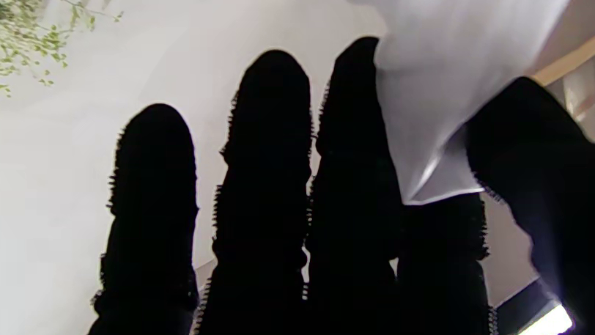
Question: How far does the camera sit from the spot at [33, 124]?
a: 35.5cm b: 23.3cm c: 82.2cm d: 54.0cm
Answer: d

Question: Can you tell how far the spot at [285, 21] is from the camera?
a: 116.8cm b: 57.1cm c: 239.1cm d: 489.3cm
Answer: b

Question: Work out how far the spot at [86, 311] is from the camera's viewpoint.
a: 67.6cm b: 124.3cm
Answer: a

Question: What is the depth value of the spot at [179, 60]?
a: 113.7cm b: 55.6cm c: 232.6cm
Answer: b

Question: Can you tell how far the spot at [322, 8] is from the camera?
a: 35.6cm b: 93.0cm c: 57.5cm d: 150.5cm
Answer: c

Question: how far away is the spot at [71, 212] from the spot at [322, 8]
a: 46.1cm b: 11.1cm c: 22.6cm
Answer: a

